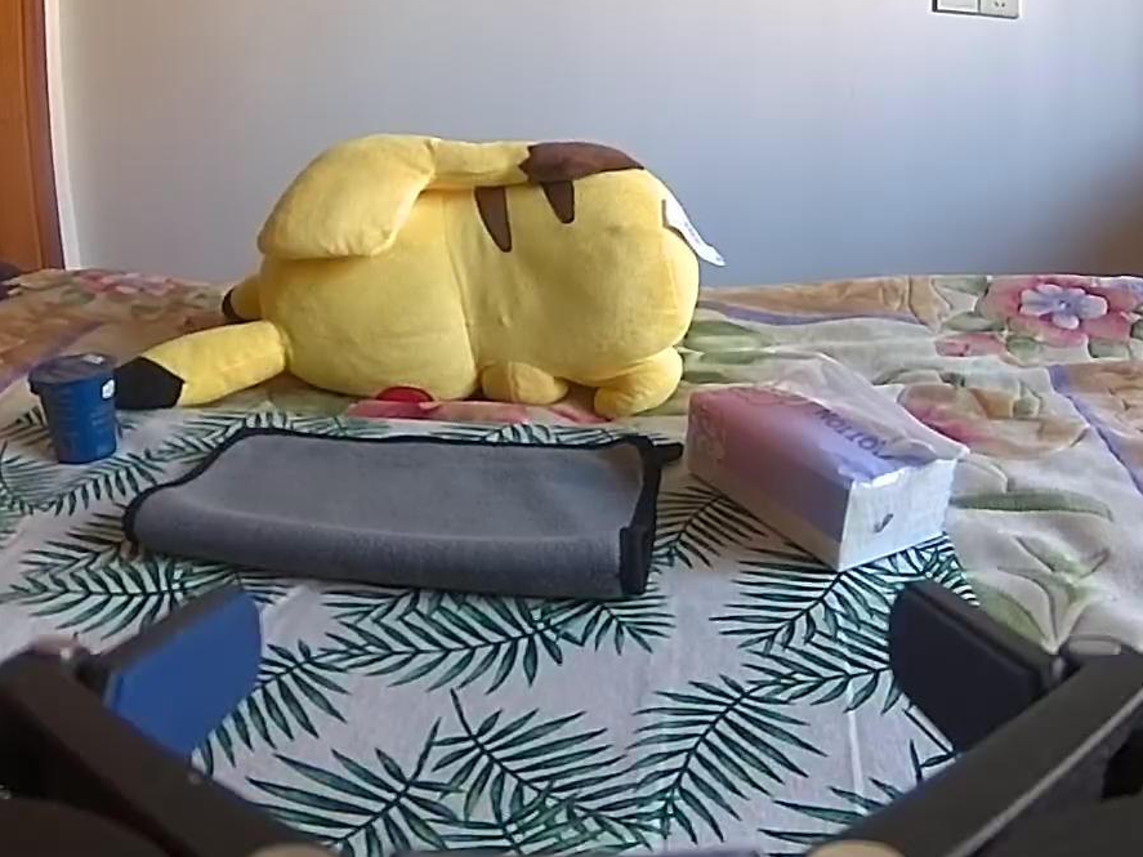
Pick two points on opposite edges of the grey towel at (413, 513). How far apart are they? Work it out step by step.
Actual span: about 30.0 cm
Opposite edges: (130, 508), (654, 518)
Span in the image = sqrt((654 - 130)^2 + (518 - 508)^2) = 524 px
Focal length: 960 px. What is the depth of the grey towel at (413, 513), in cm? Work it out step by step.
Distance from the camera = focal length * actual span / span in the image = 960 * 30.0 / 524 = 55.0 cm
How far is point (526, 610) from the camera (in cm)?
46.2
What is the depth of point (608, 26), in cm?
168.7
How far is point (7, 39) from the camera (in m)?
1.667
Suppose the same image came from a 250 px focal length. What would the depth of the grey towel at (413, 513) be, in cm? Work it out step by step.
Distance from the camera = focal length * actual span / span in the image = 250 * 30.0 / 524 = 14.3 cm
